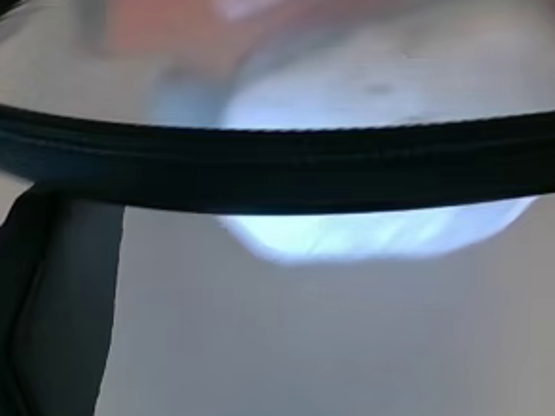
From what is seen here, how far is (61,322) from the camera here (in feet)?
0.31

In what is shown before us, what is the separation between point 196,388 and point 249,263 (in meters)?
0.04

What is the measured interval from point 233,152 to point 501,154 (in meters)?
0.03

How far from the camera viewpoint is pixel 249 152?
0.09 meters

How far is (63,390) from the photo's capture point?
9.4 cm

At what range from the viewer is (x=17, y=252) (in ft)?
0.31

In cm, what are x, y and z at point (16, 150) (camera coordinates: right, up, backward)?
(-3.5, 0.8, -10.2)

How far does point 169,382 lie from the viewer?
7.79 inches

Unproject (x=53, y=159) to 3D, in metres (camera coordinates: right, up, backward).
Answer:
(-0.030, 0.007, -0.100)

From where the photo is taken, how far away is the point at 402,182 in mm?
92

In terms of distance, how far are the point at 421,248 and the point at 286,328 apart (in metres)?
0.04

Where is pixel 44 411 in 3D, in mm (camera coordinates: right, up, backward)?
(-26, -23, -87)

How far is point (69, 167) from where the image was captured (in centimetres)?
10.0

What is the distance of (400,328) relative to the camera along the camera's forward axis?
196 millimetres

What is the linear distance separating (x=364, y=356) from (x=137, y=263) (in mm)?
66

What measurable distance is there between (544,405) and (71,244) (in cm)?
13.5

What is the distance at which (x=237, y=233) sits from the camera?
8.13 inches

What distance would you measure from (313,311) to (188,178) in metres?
0.11
